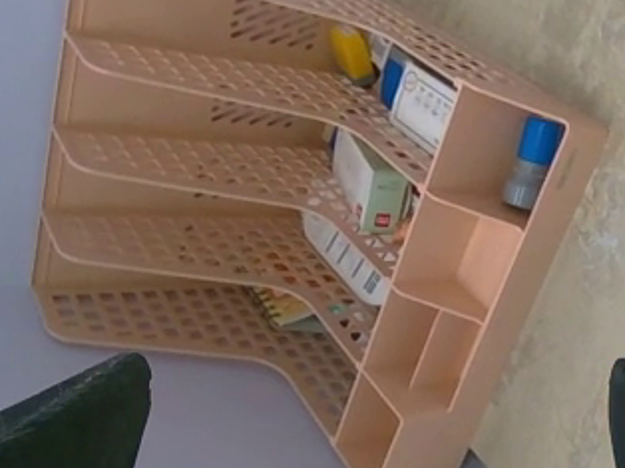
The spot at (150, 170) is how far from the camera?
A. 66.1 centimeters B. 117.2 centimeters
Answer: A
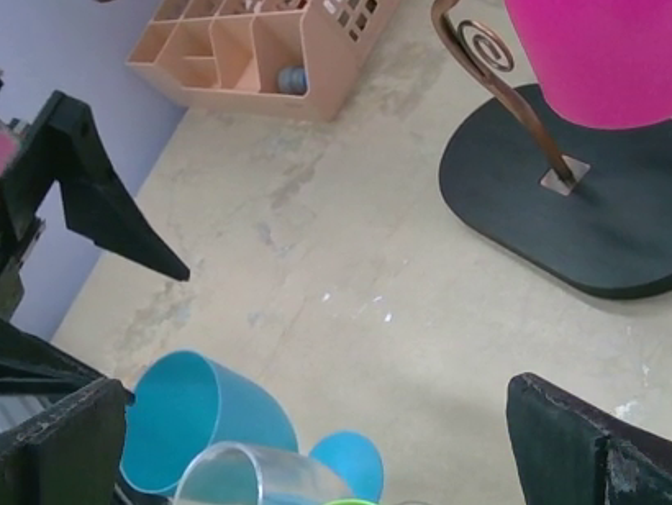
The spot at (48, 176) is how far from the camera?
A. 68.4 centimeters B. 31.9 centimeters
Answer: B
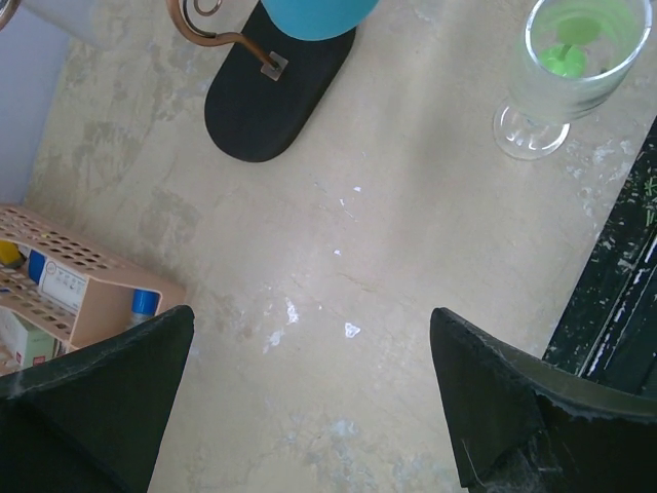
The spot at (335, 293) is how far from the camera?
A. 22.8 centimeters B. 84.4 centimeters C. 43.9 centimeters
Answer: C
